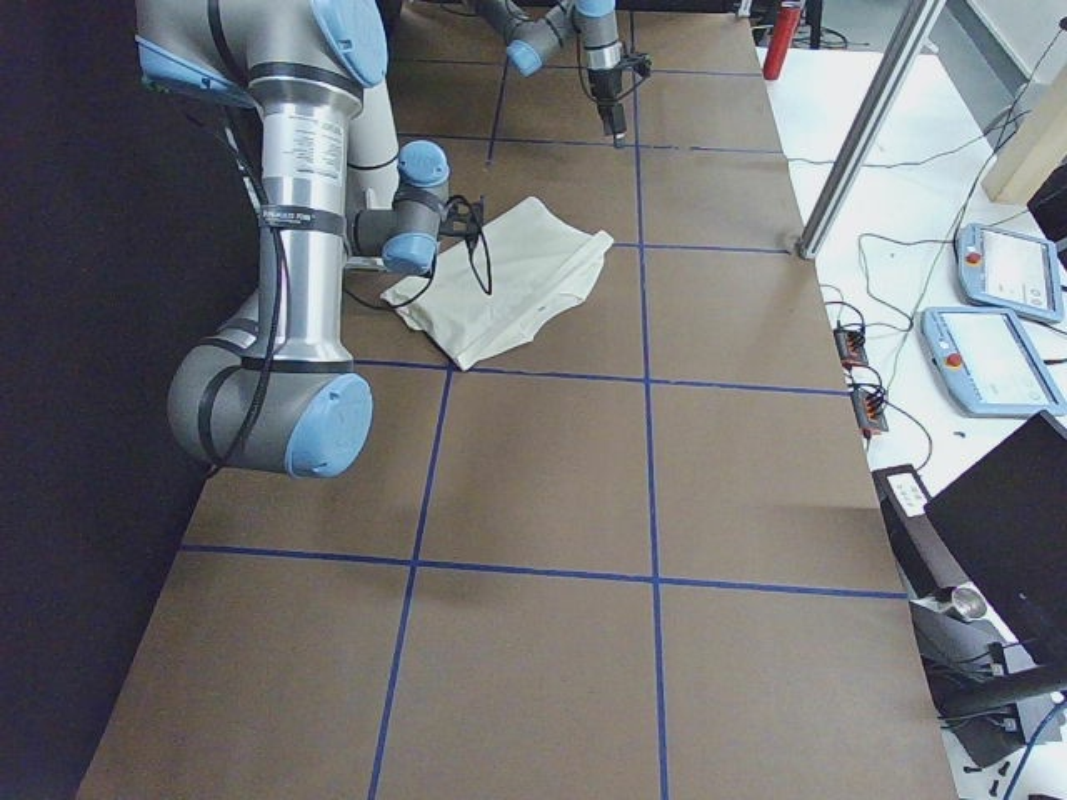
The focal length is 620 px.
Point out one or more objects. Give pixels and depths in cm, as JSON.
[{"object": "black monitor on desk", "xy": [1002, 519], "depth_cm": 86.8}, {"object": "orange black connector block", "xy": [851, 344], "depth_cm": 137.4}, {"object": "aluminium frame post", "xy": [901, 52], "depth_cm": 104.6}, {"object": "red fire extinguisher", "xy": [784, 27], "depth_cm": 195.8}]
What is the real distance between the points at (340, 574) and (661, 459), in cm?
59.0
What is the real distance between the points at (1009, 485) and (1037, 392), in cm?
64.2
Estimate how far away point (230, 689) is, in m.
0.911
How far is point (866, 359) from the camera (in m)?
1.380
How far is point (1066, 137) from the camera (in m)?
1.555
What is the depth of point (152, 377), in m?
1.002
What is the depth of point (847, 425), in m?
1.174
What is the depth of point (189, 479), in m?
1.133
